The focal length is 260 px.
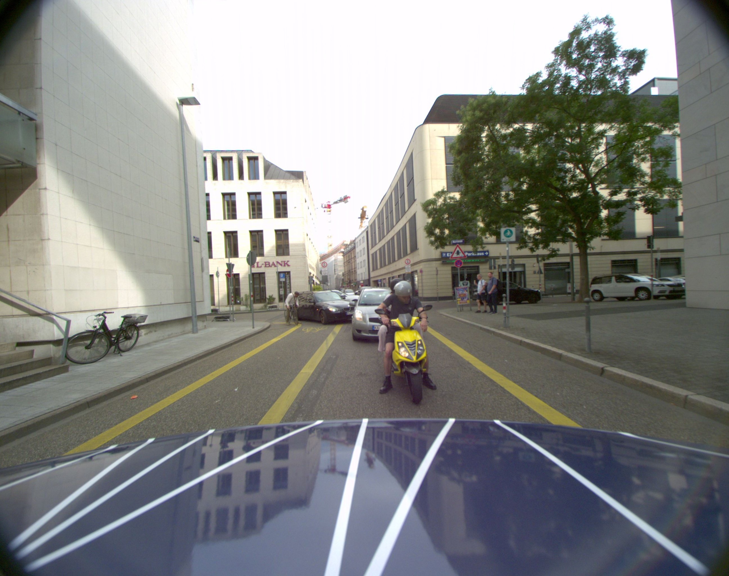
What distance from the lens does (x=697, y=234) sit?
847 centimetres

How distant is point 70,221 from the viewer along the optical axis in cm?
557

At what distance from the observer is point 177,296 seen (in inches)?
354

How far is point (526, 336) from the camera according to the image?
278 inches

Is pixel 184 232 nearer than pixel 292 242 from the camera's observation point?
Yes

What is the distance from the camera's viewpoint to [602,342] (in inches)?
235

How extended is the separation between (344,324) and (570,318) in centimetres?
875

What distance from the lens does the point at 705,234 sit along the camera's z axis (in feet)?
27.2

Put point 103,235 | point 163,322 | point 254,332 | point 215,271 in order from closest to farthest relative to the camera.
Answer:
point 103,235, point 163,322, point 254,332, point 215,271

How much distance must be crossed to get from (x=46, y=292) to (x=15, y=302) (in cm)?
59

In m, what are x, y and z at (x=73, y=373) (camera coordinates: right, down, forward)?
(-6.14, 1.74, 5.38)

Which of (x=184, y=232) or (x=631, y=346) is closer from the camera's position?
(x=631, y=346)

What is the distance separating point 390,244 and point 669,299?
33.2 meters

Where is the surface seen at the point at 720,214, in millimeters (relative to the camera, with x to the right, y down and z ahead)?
(10941, -2361, 7892)

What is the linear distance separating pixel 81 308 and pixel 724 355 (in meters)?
12.8

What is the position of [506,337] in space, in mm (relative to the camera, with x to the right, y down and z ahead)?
(4036, 1340, 7345)

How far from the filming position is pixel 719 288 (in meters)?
8.00

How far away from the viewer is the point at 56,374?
4885mm

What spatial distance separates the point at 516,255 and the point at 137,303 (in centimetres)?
2947

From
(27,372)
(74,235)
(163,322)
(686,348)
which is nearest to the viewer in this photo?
(27,372)

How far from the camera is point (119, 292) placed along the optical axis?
671 centimetres

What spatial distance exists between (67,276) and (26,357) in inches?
68.4

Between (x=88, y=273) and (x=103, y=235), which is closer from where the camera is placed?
(x=88, y=273)
